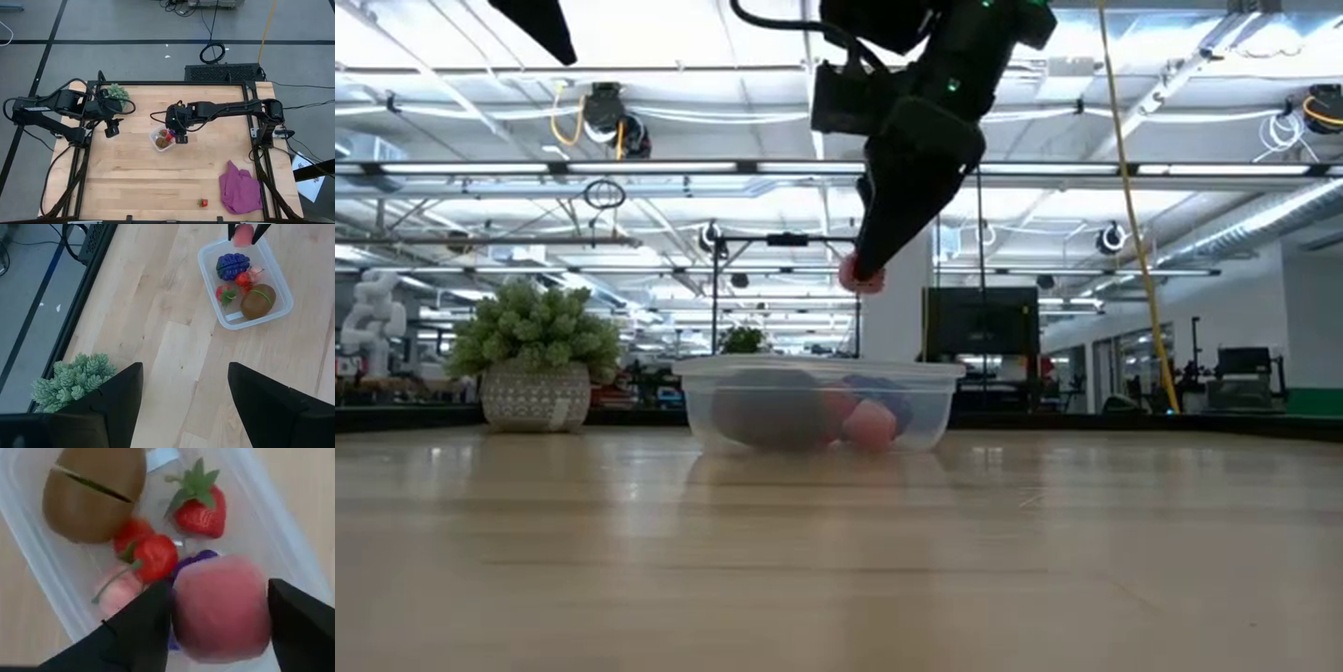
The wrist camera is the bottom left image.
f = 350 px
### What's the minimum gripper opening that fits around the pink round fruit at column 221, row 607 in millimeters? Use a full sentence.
The width of the pink round fruit at column 221, row 607 is 25 millimetres.

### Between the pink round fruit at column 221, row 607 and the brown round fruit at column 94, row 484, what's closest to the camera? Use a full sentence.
The nearer to the camera, of the pink round fruit at column 221, row 607 and the brown round fruit at column 94, row 484, is the pink round fruit.

